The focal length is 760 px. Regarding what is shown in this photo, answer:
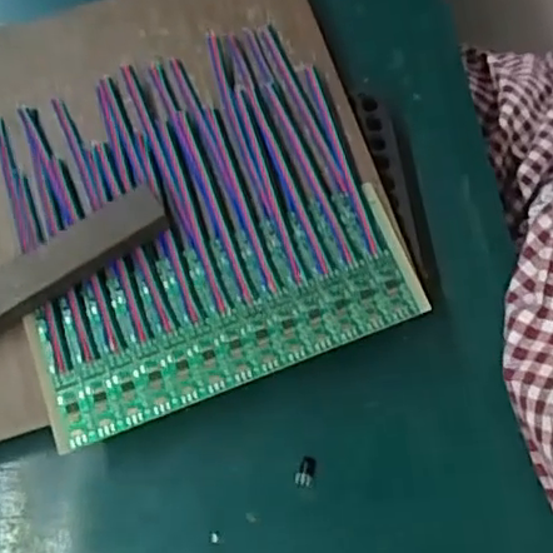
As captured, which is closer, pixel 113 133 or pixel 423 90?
pixel 113 133

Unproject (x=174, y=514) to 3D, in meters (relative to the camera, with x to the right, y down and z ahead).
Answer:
(-0.045, 0.103, 0.341)

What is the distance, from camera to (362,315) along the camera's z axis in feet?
1.085

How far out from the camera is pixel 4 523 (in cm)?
34.0

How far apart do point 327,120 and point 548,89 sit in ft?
0.665

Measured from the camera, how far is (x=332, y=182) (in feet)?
1.151

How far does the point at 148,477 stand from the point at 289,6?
23.5 centimetres

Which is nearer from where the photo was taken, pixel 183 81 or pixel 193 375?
pixel 193 375

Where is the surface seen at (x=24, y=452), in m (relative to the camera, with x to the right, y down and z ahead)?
(-0.113, 0.078, 0.348)

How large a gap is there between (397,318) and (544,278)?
66 millimetres

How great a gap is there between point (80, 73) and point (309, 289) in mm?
159

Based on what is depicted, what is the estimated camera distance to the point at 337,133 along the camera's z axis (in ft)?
1.184

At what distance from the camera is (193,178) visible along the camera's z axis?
352mm

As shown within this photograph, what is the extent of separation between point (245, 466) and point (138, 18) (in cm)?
22.6

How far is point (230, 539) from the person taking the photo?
1.104 ft

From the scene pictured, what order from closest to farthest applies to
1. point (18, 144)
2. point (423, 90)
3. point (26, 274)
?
1. point (26, 274)
2. point (18, 144)
3. point (423, 90)

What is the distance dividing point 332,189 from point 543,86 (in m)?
0.223

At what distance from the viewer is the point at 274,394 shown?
1.162 ft

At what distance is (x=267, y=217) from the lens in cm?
34.6

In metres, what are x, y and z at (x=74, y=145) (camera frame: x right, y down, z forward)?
(-0.095, -0.062, 0.355)

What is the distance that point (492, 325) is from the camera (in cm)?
36.2

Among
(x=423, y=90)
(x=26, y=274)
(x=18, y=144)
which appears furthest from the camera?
(x=423, y=90)

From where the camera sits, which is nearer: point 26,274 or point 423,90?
point 26,274
